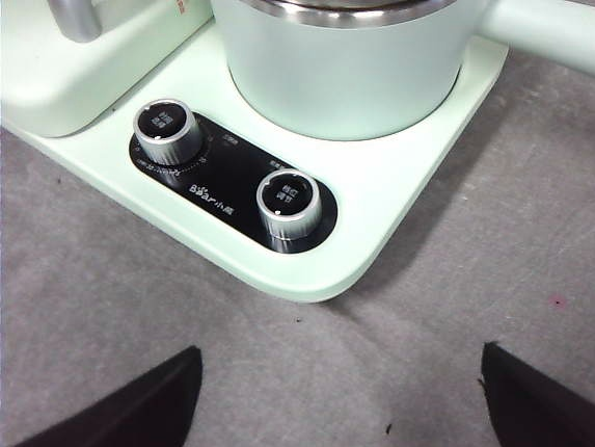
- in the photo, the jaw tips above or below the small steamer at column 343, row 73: below
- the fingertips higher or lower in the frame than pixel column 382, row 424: higher
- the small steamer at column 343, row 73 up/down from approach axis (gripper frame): 7 centimeters up
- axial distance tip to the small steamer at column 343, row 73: 15 centimeters
